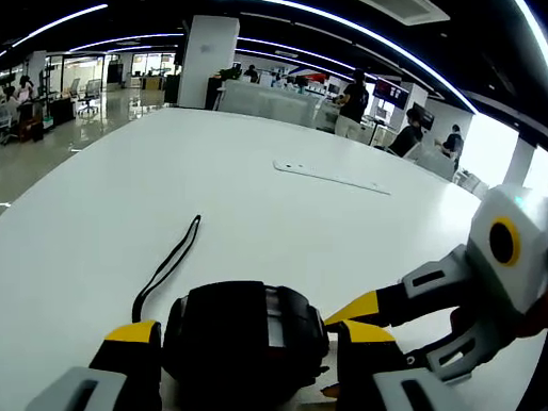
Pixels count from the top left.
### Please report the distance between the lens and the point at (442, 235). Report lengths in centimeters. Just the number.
40.3

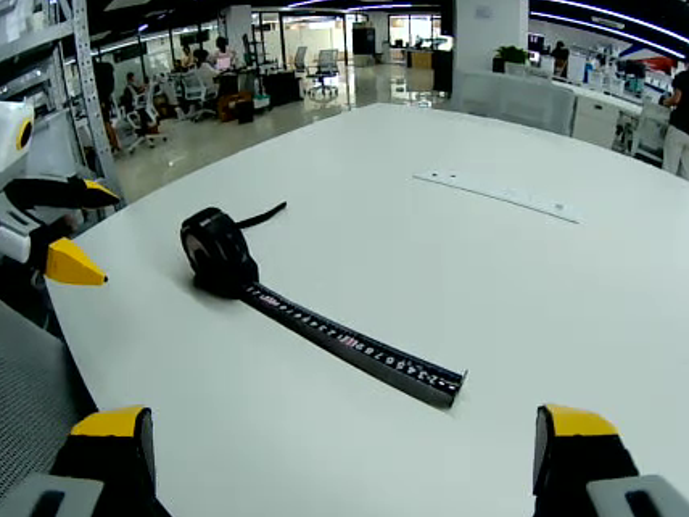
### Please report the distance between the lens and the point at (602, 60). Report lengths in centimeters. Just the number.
378.1

